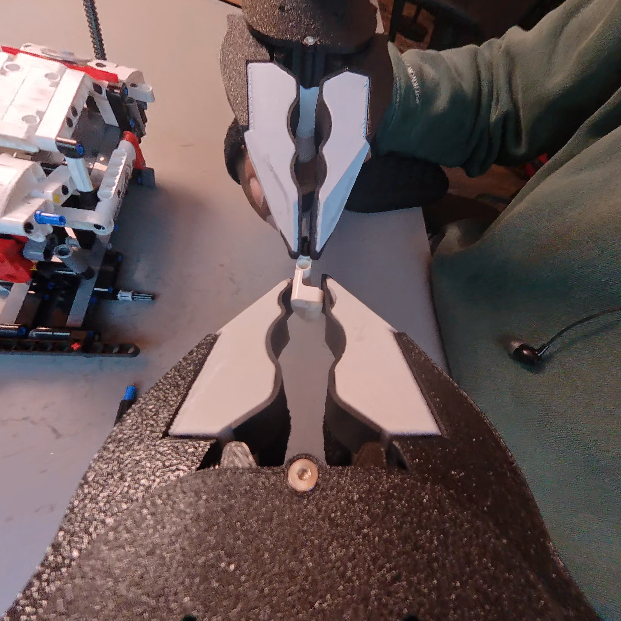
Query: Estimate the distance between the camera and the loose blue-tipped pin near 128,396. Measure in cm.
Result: ~15.1 centimeters
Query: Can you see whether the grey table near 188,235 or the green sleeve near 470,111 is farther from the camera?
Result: The green sleeve
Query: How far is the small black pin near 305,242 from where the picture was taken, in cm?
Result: ~12.9 centimeters
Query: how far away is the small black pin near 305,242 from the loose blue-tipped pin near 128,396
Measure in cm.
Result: ~13.4 centimeters
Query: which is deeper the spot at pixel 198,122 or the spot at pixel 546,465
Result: The spot at pixel 198,122
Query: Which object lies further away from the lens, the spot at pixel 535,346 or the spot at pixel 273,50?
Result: The spot at pixel 535,346
